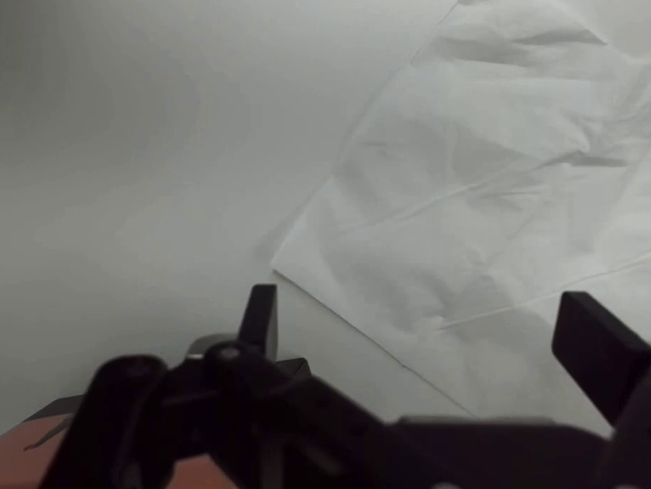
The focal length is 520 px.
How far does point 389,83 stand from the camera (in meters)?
0.314

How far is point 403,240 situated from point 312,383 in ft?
0.797

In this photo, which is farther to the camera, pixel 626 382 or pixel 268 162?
pixel 268 162

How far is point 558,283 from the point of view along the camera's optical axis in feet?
1.030

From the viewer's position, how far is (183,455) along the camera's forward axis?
0.116 meters

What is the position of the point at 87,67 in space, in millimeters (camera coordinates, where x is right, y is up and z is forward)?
(-168, 125, 366)

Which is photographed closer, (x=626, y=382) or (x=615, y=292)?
(x=626, y=382)

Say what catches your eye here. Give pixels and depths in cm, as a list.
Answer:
- tissue (503, 197): 31.0 cm

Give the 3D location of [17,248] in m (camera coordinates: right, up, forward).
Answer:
(-0.250, -0.003, 0.419)

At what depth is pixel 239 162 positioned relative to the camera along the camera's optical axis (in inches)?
13.83

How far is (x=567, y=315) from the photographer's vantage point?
15.4cm

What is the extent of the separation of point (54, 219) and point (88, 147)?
2.65 inches

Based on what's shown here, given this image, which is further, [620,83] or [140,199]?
[140,199]

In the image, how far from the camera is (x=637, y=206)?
0.292 meters

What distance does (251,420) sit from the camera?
0.098 meters

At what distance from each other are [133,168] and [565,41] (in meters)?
0.290

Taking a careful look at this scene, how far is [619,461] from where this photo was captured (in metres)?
0.076
